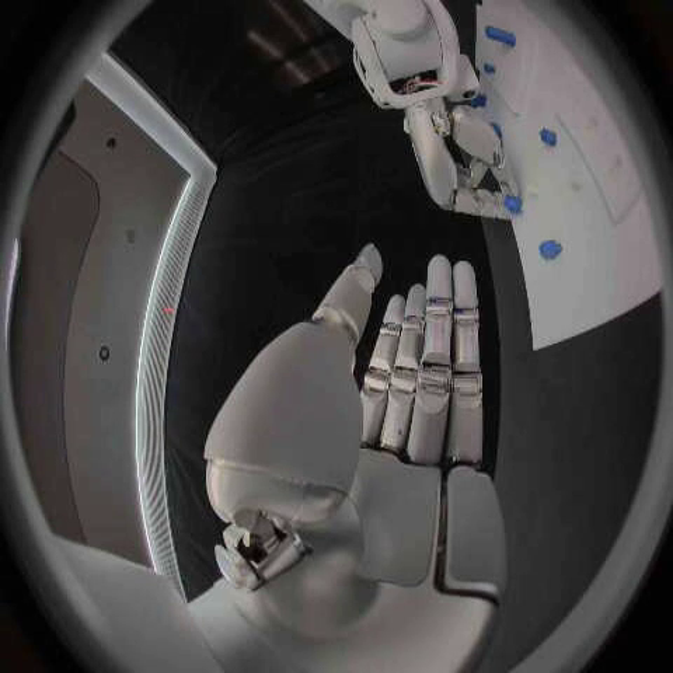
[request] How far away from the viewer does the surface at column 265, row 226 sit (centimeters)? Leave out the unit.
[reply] 95.5
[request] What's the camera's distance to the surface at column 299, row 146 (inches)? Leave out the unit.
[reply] 40.7
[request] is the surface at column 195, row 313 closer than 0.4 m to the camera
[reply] No
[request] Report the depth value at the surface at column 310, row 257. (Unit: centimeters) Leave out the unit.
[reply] 78.8
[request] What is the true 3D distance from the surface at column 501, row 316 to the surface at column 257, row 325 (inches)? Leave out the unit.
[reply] 33.7
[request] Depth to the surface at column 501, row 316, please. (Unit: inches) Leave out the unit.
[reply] 9.5
